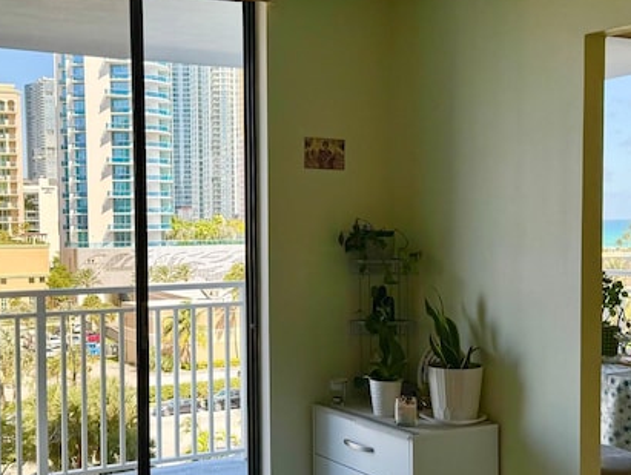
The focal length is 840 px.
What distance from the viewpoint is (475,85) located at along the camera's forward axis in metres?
3.50

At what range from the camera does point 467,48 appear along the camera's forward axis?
3.53 meters

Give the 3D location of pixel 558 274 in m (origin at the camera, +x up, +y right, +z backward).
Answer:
(-0.13, 0.87, -3.12)

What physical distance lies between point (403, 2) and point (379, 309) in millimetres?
1378

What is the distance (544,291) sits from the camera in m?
3.18

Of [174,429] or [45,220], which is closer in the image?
[45,220]

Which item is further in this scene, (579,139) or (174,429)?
(174,429)

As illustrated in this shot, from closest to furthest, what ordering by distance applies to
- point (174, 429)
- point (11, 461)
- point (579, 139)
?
point (579, 139) < point (11, 461) < point (174, 429)

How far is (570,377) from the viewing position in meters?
3.08

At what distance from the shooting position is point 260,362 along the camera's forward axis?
366 centimetres

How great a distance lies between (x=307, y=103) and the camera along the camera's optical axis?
3710mm

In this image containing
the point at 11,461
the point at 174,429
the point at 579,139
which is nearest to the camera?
the point at 579,139

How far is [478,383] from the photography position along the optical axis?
3.39 m

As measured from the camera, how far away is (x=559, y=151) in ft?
10.2

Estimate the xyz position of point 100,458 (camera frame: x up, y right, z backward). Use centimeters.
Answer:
(-102, -99, -378)

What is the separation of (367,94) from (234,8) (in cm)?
71

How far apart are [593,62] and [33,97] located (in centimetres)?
205

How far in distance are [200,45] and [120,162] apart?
0.87 metres

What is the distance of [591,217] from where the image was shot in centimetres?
303

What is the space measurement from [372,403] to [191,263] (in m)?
1.55

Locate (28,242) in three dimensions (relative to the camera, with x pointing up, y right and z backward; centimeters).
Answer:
(-2, -112, -321)

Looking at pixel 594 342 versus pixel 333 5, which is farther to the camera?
pixel 333 5

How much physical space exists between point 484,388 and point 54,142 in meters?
1.98
